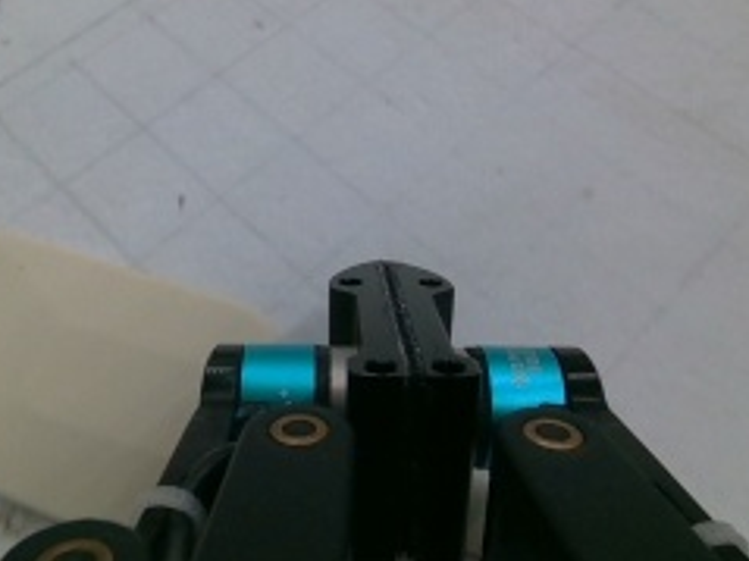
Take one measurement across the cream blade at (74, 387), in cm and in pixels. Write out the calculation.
Actual size ≈ 4.2 cm
Edges: (17, 503), (133, 270)
Apparent size = √((133 - 17)² + (503 - 270)²) = 260 px
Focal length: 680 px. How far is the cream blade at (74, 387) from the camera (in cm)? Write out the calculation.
Distance = focal length · actual size / apparent size = 680 · 4.2 / 260 = 11.0 cm
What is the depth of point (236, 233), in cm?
12.4
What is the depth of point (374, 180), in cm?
13.0
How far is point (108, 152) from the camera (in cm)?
13.3
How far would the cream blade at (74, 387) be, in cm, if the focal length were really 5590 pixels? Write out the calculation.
Distance = focal length · actual size / apparent size = 5590 · 4.2 / 260 = 90.3 cm
